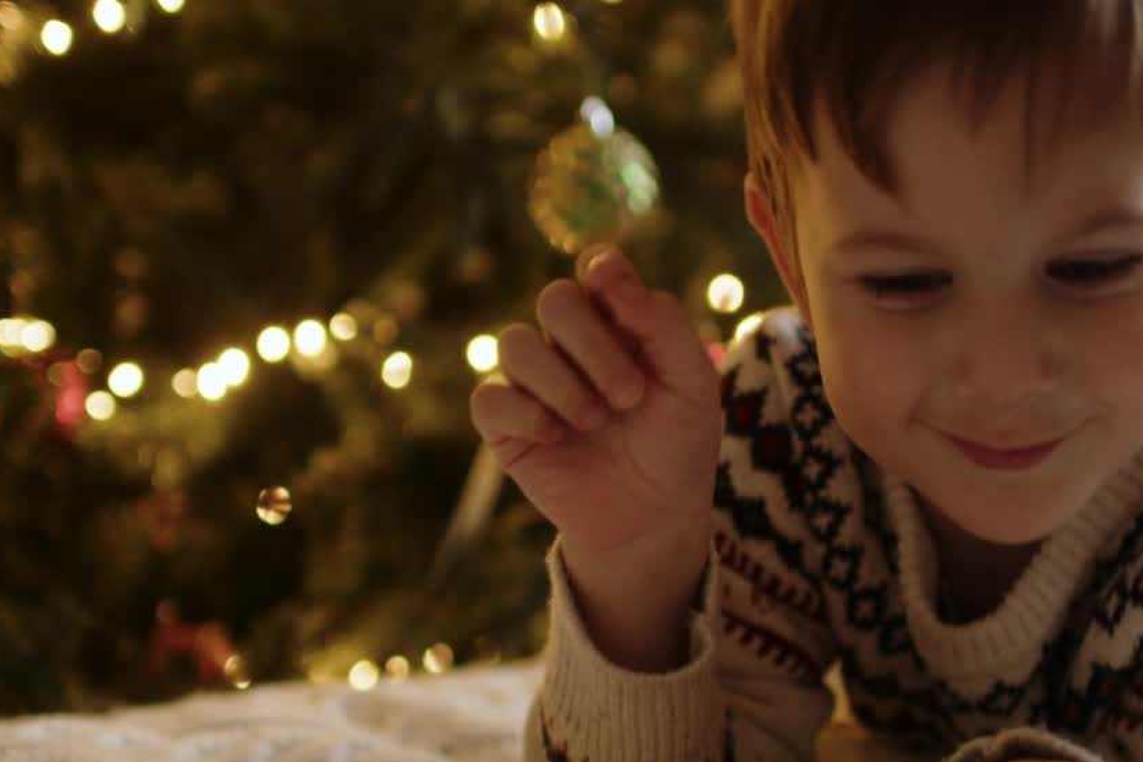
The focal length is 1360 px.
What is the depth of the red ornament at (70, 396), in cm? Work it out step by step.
Edge pixels: (70, 359), (71, 433)
Actual size ≈ 6.0 cm
Size in pixels = √((71 − 70)² + (433 − 359)²) = 74 px
Distance = focal length × actual size ÷ size in pixels = 1360 × 6.0 ÷ 74 = 110.3 cm
